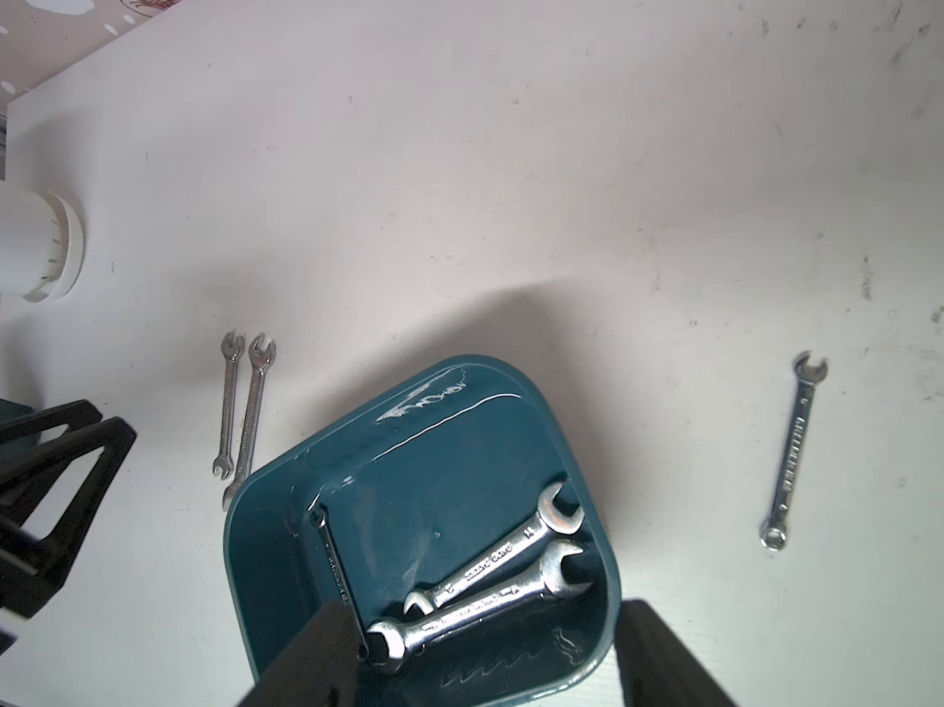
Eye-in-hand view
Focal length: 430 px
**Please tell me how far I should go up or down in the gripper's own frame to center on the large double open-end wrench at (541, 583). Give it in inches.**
Down: 5.6 inches

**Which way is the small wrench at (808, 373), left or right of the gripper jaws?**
Right

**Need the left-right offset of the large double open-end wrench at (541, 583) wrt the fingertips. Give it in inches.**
Right: 1.4 inches

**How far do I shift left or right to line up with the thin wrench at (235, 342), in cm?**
Left: 22.5 centimeters

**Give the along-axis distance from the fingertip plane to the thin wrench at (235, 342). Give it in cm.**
29.3 centimeters

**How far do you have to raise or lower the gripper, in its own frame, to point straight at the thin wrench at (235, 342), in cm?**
Down: 5.8 centimeters

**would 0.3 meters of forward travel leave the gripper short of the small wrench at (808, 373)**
No

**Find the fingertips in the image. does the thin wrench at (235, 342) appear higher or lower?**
Higher

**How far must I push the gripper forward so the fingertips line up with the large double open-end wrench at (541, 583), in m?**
0.126 meters

